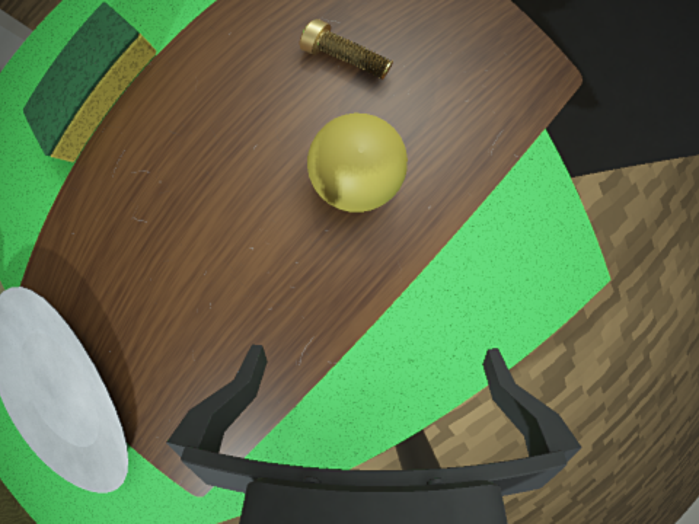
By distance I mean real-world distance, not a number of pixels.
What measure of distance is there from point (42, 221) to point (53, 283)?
5.6 cm

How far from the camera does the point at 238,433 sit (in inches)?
8.62

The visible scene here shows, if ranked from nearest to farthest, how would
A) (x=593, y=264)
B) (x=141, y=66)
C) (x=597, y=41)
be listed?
(x=141, y=66)
(x=593, y=264)
(x=597, y=41)

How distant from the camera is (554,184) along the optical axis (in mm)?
212

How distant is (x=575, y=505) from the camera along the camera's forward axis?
3.426ft

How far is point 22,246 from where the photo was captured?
199 millimetres

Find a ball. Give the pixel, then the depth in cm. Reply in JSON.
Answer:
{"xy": [357, 162], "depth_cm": 15.0}

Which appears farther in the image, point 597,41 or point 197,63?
point 597,41

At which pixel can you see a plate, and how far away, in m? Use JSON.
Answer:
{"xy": [60, 390], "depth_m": 0.207}

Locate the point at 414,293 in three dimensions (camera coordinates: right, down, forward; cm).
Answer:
(4.4, 2.1, 21.6)

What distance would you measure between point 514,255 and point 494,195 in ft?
0.155

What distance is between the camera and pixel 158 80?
0.631ft

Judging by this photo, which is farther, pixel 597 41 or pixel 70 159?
pixel 597 41

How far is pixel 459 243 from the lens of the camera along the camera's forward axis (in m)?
0.214

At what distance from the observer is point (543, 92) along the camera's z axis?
0.666 ft

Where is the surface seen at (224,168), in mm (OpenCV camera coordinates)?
(-85, -63, 201)

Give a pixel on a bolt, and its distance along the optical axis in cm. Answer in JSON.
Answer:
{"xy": [342, 48], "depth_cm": 18.0}

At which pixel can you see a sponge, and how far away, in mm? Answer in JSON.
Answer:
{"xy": [85, 82], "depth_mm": 155}

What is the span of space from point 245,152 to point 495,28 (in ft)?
0.731

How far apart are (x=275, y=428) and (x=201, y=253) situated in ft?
0.461

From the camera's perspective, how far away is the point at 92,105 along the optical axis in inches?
6.72
